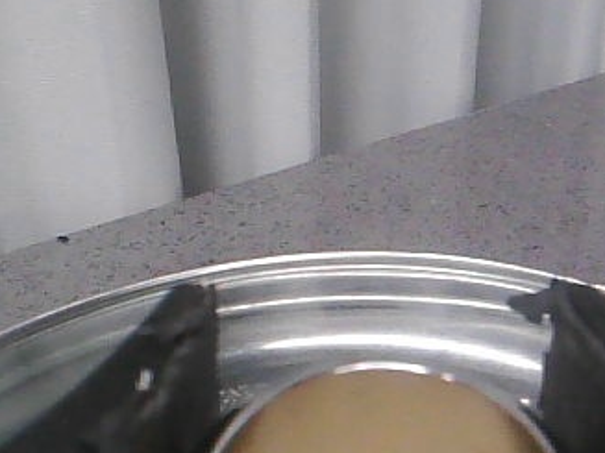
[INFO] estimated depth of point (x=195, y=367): 9 cm.
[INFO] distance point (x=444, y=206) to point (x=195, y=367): 45 cm.
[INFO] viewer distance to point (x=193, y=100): 53 cm.
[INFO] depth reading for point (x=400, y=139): 60 cm.
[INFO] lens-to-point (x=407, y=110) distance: 61 cm.
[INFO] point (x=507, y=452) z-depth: 7 cm.
